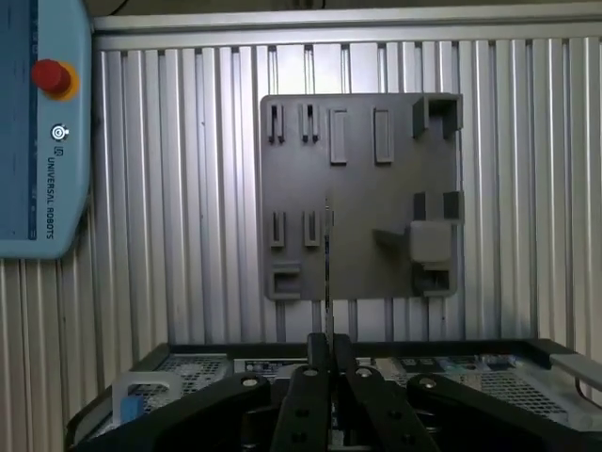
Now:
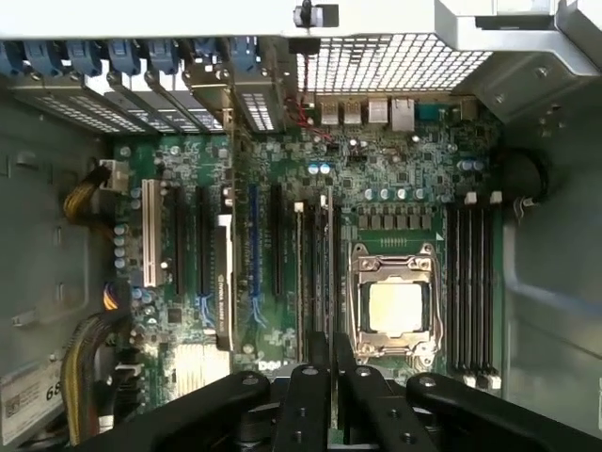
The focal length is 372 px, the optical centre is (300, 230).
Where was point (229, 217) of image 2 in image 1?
out of view
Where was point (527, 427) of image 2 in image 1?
on the gripper
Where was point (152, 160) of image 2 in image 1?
hidden
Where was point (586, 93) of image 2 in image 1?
out of view
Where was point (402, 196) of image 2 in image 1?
hidden
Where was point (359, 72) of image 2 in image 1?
hidden
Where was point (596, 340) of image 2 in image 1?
out of view
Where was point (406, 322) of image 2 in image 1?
out of view
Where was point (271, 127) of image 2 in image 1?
hidden
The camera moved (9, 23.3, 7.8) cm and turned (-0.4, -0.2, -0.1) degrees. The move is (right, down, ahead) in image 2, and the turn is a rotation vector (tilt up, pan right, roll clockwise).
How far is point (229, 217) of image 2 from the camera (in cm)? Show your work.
In image 1: out of view, so can't triangulate
Depth by eye ≈ 24.1 cm
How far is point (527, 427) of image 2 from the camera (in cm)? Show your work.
In image 1: it moves with the camera, so can't triangulate
Depth by eye ≈ 7.9 cm
